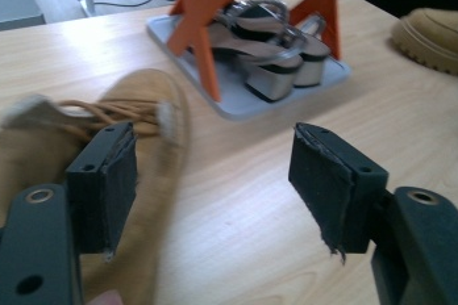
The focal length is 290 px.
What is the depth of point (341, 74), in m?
0.431
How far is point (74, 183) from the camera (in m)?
0.073
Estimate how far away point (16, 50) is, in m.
0.411
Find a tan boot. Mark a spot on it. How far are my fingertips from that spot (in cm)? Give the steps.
Where the fingertips would meet: at (221, 152), depth ≈ 11.2 cm
Tan boot: at (433, 33), depth ≈ 46.4 cm
Forward = object depth − fingertip depth = 46.4 − 11.2 = 35.2 cm
Right of the fingertips ≈ 37.9 cm
Down from the fingertips ≈ -18.9 cm
Straight-line distance = √(forward² + right² + down²) = √(35.2² + 37.9² + (-18.9)²) = 55.1 cm
